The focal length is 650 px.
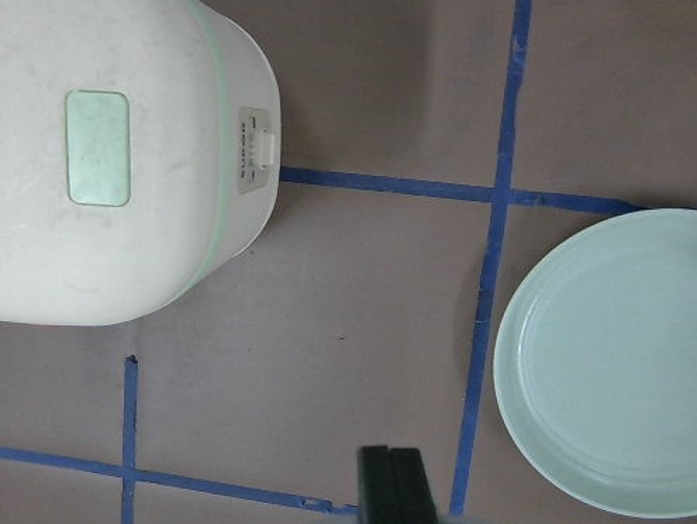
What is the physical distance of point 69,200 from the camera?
10.36 inches

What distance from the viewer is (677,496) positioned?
42.9cm

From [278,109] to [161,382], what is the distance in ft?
0.732

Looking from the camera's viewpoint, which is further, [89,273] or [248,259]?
[248,259]

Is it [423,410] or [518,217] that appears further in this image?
[423,410]

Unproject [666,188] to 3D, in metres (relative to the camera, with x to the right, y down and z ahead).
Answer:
(0.199, -0.046, 0.406)

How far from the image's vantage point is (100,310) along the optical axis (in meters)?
0.281

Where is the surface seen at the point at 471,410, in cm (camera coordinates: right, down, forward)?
(8.5, 10.3, 45.4)

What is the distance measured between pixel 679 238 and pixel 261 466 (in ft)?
1.070

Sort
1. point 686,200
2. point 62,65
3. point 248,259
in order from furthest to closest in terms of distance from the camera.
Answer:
point 248,259, point 686,200, point 62,65

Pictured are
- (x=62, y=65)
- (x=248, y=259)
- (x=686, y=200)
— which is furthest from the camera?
(x=248, y=259)

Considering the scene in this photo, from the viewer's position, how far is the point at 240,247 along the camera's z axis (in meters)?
0.371

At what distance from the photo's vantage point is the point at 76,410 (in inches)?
19.59

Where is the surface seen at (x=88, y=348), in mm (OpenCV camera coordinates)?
(-194, 65, 486)

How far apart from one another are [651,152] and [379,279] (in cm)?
19.0

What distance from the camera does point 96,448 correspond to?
1.647 ft

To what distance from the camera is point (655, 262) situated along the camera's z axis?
1.335 feet

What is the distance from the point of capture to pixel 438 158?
0.422 m

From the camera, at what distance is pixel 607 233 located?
0.397 meters

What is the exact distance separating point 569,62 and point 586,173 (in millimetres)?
70

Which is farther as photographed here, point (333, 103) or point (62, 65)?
point (333, 103)

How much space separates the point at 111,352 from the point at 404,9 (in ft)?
1.047

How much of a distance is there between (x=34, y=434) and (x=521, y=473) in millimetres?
369
